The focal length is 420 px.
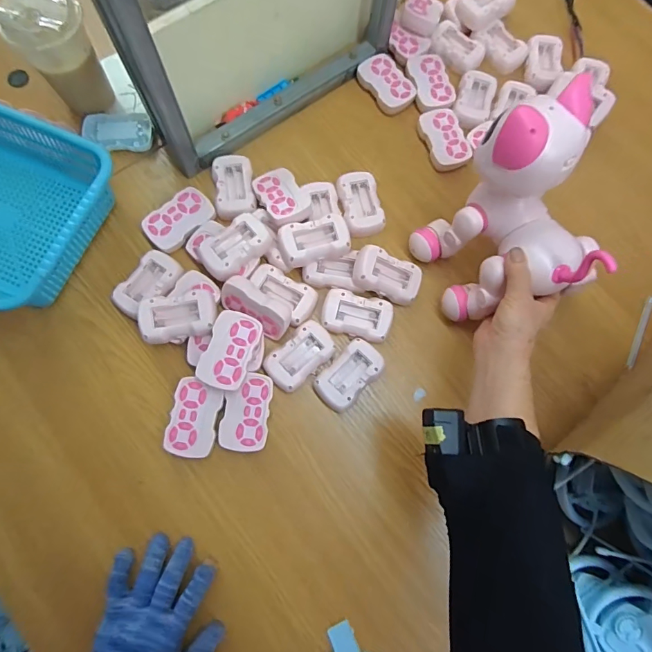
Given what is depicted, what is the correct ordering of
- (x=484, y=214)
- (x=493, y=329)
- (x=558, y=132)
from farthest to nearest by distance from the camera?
(x=484, y=214) → (x=493, y=329) → (x=558, y=132)

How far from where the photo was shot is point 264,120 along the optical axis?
0.584m

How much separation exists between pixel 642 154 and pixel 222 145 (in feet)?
2.143

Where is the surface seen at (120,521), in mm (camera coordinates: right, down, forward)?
(-237, 225, 484)

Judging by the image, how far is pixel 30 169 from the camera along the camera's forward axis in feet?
1.849

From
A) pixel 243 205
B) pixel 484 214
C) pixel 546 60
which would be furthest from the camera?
pixel 546 60

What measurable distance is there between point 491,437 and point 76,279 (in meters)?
0.518

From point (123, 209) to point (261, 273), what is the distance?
0.700ft

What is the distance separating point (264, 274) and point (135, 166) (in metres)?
0.250

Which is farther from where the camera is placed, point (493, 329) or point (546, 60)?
point (546, 60)

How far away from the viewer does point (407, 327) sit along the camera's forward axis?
21.50 inches

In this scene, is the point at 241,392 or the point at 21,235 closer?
the point at 241,392

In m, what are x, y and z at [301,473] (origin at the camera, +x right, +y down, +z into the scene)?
(-0.028, 0.171, 0.484)

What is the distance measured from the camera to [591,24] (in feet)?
2.280

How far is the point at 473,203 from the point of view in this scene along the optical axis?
0.475 metres

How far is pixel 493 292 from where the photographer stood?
45.4 centimetres

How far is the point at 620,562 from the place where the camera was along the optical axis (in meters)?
0.458

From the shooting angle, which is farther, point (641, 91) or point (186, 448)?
point (641, 91)

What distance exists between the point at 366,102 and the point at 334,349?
14.62 inches

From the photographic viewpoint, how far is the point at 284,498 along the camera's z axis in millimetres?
479

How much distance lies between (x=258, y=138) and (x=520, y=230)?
37.3 cm

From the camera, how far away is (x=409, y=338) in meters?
0.543

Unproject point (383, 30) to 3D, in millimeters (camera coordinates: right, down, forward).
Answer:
(81, -417, 592)
